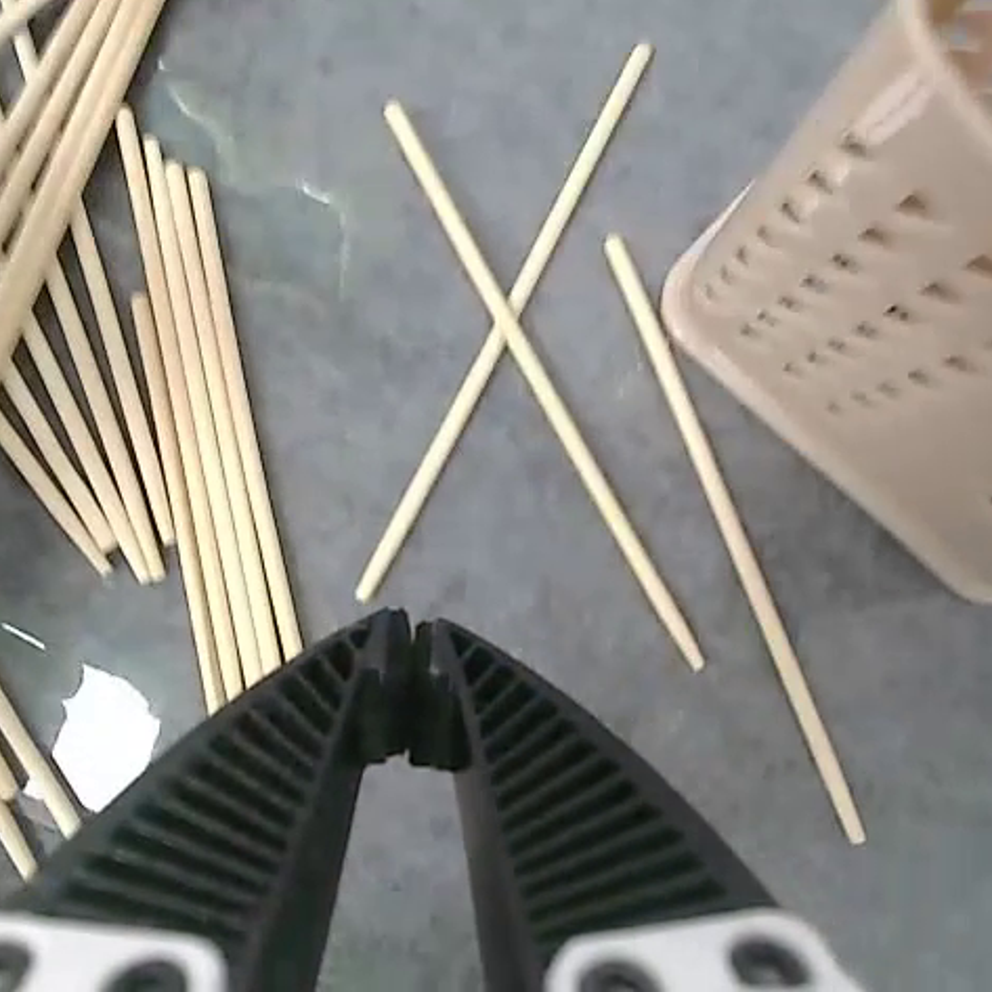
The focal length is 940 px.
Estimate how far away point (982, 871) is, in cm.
28.2
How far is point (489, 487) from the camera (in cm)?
28.9
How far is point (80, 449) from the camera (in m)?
0.282
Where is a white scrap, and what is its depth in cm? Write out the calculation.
Pixel: (110, 728)
Edge pixels: (60, 770), (139, 691)
Span in the image = sqrt((139 - 60)^2 + (770 - 691)^2) = 112 px
Physical span ≈ 3.2 cm
Depth = focal length * physical span / span in the image = 940 * 3.2 / 112 = 26.9 cm
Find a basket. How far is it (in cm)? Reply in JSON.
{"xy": [925, 300], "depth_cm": 18.3}
